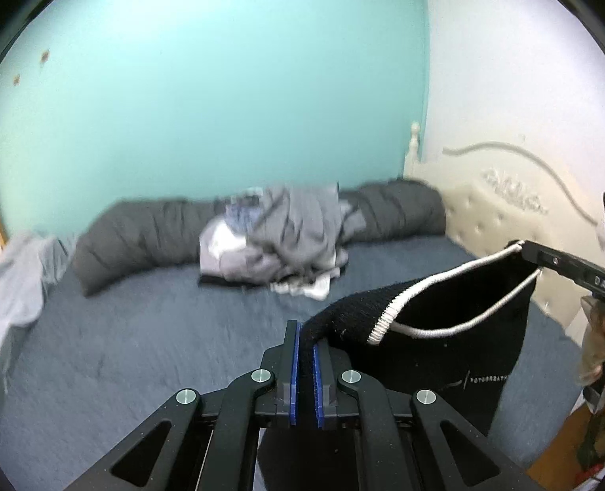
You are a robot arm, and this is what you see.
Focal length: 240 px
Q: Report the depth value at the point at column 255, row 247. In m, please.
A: About 0.755m.
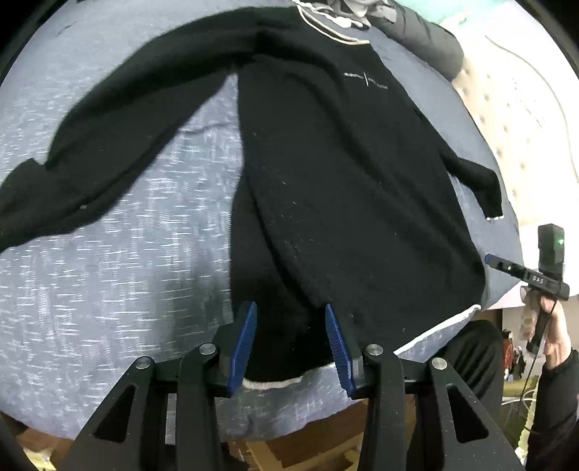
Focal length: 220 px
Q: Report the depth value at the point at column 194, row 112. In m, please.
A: About 0.182m.
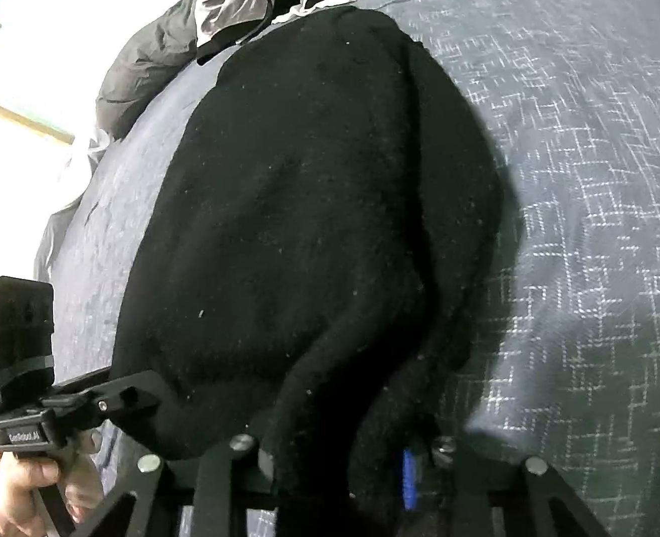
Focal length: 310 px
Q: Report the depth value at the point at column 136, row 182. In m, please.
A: About 0.391m.
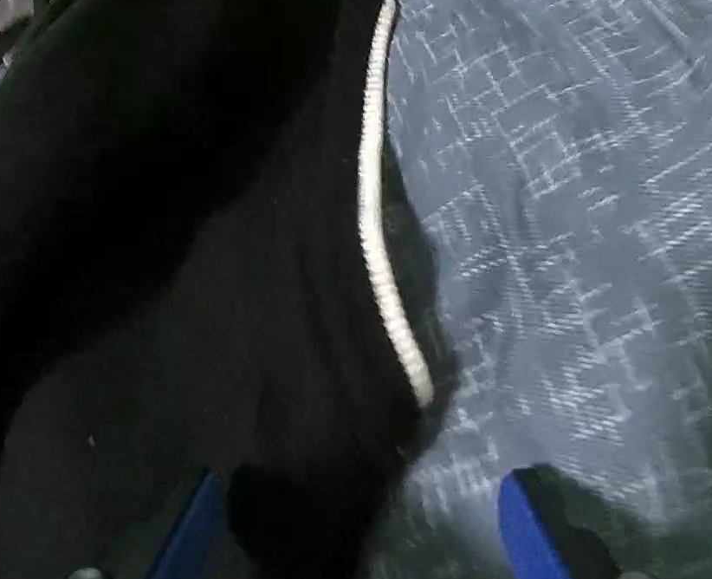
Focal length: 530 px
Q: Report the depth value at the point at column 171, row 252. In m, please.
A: About 0.152m.
